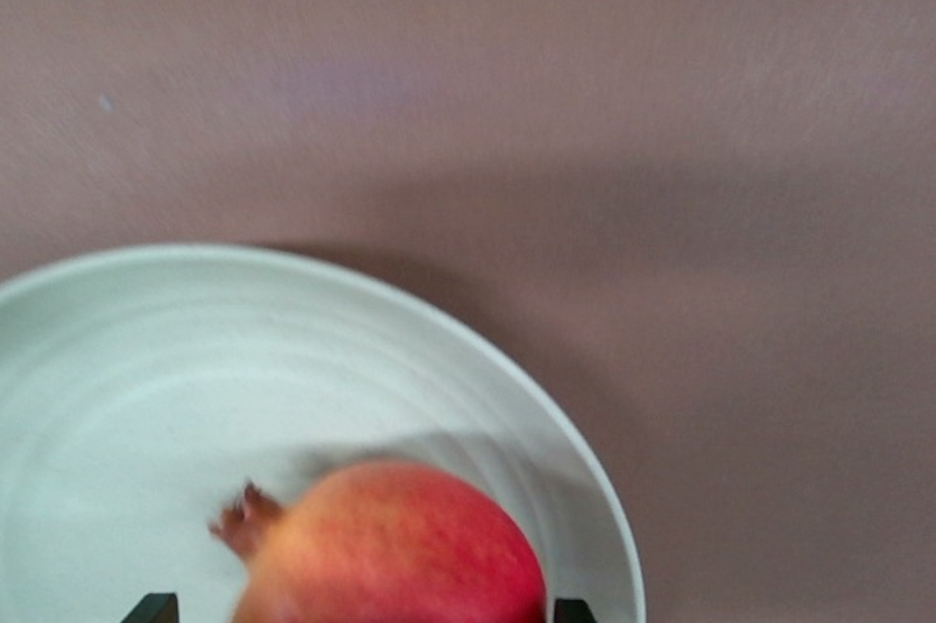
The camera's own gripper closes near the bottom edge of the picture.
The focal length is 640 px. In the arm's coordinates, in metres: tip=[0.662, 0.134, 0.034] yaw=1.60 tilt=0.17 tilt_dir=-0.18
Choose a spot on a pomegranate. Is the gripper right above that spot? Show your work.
Pomegranate: at (392, 615)
Where the gripper would land: (371, 610)
Gap right in the picture ≈ 0.008 m
Gap up in the picture ≈ 0.021 m
Picture right, in the arm's axes = (cos(yaw), sin(yaw)) = (cos(1.60), sin(1.60)) = (-0.029, 1.000)
Picture up, in the arm's axes = (-sin(yaw), cos(yaw)) = (-1.000, -0.029)
Move = gap right * picture right + gap up * picture up = 0.008 * (-0.029, 1.000) + 0.021 * (-1.000, -0.029) = (-0.021, 0.007) m
New position = tip + move = (0.662, 0.134) + (-0.021, 0.007) = (0.641, 0.141) m
Distance to move = sqrt((-0.021)^2 + 0.007^2) = 0.022 m
Lined up (within 0.02 m)? 0.022 >= 0.02, so no
